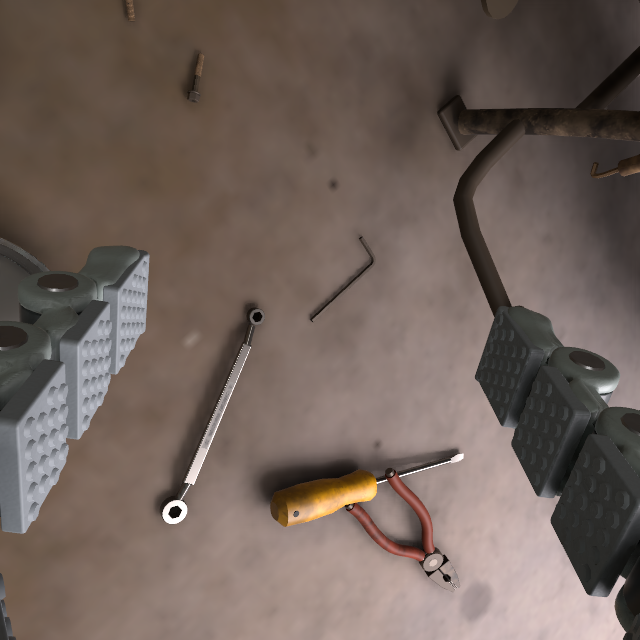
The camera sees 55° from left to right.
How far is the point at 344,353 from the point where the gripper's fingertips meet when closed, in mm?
431

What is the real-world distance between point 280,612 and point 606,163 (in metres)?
0.60

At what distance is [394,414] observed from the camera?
0.62 metres

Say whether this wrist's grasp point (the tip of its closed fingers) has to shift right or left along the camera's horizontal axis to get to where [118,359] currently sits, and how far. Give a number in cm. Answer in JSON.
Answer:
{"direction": "left", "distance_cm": 4.6}

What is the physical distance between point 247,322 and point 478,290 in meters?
0.26

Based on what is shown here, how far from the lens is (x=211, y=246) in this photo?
19.76 inches

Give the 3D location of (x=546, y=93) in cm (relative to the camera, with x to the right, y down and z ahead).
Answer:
(23.9, -23.9, 64.6)

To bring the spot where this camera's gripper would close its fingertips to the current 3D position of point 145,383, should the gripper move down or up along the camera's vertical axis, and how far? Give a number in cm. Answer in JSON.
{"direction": "down", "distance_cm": 4.7}

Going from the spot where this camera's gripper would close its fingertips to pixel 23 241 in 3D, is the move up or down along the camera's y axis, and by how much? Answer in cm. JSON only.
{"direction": "up", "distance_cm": 6.0}

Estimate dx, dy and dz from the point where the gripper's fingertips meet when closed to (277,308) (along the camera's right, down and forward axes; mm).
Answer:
(-38, -14, 389)

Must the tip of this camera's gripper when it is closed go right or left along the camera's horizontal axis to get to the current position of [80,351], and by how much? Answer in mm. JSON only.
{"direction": "left", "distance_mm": 43}

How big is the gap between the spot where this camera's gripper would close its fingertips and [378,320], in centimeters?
44.5

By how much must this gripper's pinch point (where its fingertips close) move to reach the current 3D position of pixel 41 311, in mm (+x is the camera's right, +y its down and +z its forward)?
(-55, -6, -31)

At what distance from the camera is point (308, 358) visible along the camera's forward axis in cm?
56.1

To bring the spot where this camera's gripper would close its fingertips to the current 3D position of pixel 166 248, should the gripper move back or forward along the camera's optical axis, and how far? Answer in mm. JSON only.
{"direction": "forward", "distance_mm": 335}

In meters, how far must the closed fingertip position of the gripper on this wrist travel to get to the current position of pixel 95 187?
0.36

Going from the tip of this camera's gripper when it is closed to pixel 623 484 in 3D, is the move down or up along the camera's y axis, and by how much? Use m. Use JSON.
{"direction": "down", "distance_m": 0.022}

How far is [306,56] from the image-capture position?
1.688 ft

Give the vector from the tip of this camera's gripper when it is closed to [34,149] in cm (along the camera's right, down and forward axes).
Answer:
(-20.1, -12.4, 28.1)

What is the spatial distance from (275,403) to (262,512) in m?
0.10
